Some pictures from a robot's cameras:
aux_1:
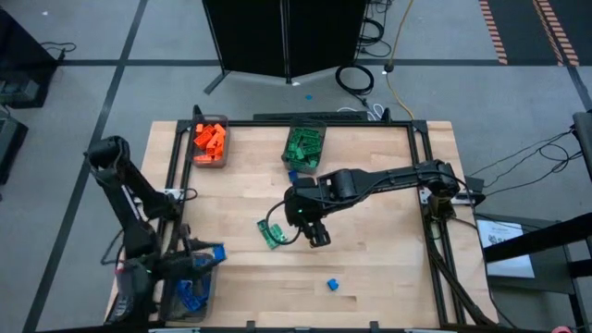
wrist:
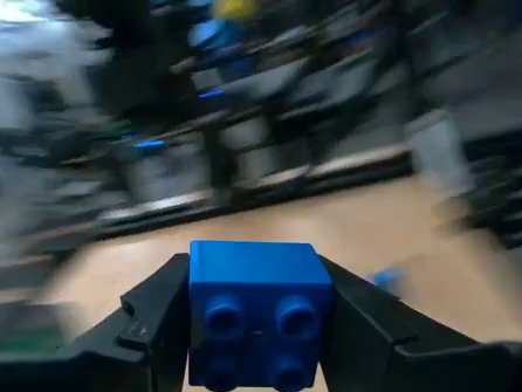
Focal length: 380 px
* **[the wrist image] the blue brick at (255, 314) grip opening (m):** 0.03
